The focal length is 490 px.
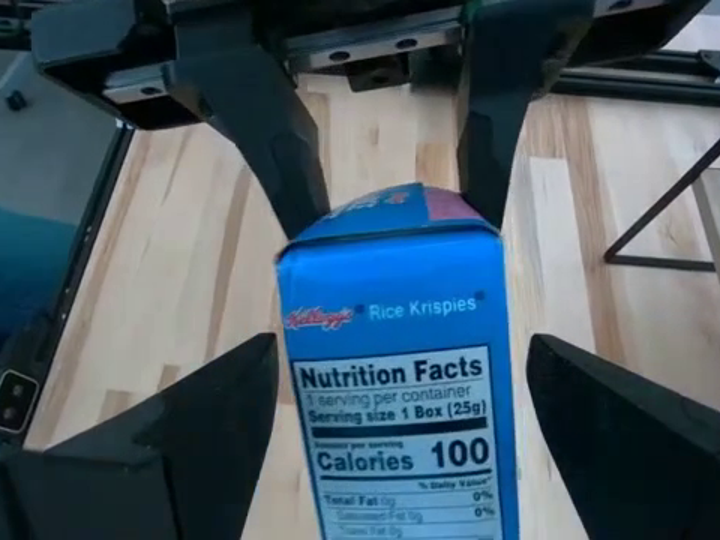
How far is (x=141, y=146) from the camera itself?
1.804 ft

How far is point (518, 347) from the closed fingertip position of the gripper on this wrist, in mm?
381

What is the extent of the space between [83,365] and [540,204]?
0.485 metres

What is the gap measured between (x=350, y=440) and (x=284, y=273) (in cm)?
3.7

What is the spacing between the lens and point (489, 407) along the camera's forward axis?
0.092 m

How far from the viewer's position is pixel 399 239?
9.0 centimetres

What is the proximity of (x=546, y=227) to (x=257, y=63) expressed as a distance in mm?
457

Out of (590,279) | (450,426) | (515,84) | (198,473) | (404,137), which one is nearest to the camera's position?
(198,473)

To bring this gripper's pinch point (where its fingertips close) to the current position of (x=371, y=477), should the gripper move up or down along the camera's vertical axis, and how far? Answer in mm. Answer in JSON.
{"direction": "down", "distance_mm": 24}

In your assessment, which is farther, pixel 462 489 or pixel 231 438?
pixel 462 489

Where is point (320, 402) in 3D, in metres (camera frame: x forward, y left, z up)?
(0.098, 0.008, -0.027)

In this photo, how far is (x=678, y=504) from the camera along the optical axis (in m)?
0.062

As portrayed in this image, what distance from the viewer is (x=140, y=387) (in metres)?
0.426

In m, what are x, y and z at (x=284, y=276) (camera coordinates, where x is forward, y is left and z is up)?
(0.094, 0.015, -0.001)

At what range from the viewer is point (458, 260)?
0.087 m

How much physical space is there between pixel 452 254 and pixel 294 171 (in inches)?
2.43

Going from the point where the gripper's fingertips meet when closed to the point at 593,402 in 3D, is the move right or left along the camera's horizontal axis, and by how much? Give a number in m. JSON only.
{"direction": "right", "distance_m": 0.028}

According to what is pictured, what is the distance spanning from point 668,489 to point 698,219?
58.3cm

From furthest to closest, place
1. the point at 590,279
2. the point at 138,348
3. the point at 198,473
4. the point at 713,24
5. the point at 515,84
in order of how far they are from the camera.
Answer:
the point at 713,24, the point at 590,279, the point at 138,348, the point at 515,84, the point at 198,473

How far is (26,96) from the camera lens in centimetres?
167.8

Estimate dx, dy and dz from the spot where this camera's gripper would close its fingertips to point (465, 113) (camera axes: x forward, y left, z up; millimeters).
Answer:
(22, -17, 62)

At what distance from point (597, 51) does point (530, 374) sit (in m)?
0.113

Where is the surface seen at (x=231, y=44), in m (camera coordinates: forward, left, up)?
(0.122, 0.032, 0.057)

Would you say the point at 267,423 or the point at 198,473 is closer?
the point at 198,473

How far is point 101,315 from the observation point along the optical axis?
45.5 cm

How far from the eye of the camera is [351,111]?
586 millimetres

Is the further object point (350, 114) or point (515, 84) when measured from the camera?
point (350, 114)
